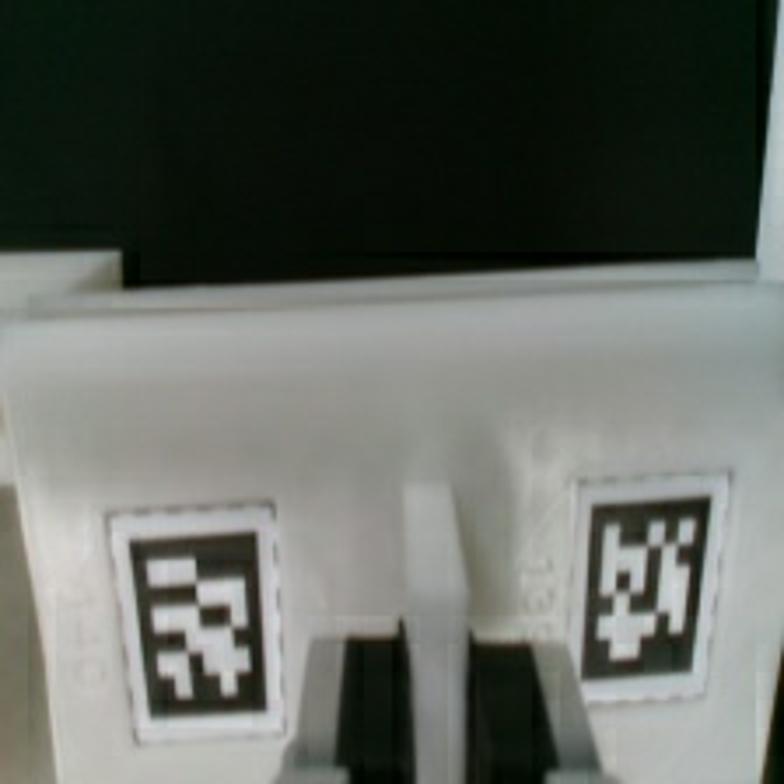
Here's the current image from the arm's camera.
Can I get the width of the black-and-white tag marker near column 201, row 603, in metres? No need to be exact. 0.03 metres
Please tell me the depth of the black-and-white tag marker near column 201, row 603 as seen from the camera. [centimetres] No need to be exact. 12 centimetres
